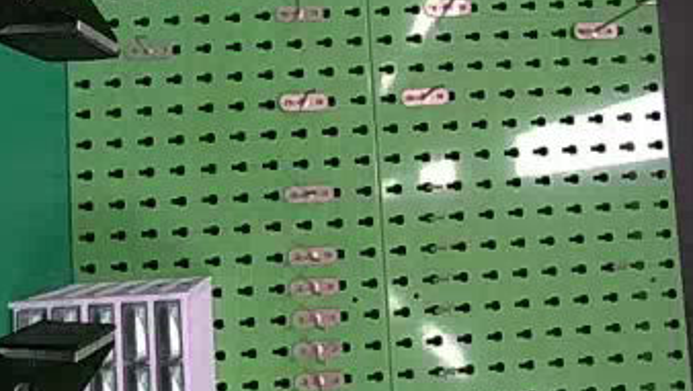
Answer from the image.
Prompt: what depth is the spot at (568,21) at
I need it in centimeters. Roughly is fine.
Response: 77 centimeters

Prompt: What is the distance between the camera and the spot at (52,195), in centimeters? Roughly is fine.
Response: 63 centimeters

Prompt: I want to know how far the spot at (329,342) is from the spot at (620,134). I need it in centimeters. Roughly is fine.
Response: 60 centimeters

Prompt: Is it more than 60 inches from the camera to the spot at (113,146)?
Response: No

